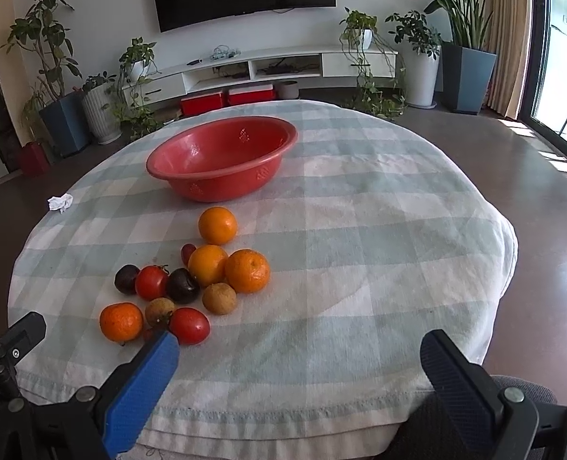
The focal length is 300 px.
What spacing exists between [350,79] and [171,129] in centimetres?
200.5

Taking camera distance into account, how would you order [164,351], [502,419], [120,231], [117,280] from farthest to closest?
[120,231] > [117,280] > [164,351] > [502,419]

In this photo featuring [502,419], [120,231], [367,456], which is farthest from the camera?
[120,231]

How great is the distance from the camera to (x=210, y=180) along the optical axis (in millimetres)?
300

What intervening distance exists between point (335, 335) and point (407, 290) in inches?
2.97

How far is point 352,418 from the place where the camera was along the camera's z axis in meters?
0.151

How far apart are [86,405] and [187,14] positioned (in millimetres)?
2501

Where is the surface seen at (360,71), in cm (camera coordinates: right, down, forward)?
(51.2, -111.0, 177.6)

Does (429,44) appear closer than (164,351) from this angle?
No

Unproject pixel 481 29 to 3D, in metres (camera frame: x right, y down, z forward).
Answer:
(1.403, -1.507, 1.395)

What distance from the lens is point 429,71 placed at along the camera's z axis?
170.2 cm

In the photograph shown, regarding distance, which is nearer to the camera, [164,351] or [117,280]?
[164,351]

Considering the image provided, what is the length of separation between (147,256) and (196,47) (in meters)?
2.308

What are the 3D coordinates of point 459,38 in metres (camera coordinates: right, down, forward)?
(1.244, -1.427, 1.512)

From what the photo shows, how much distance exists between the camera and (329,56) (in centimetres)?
174.0

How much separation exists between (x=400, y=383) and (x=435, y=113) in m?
2.209

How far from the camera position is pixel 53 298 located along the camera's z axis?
26.3 cm

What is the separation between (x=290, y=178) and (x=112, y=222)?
0.825ft

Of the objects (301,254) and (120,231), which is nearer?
(301,254)

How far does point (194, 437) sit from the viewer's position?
5.93 inches

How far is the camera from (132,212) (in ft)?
1.207

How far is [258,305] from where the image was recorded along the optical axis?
23.6cm

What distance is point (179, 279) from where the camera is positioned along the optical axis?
23.9cm
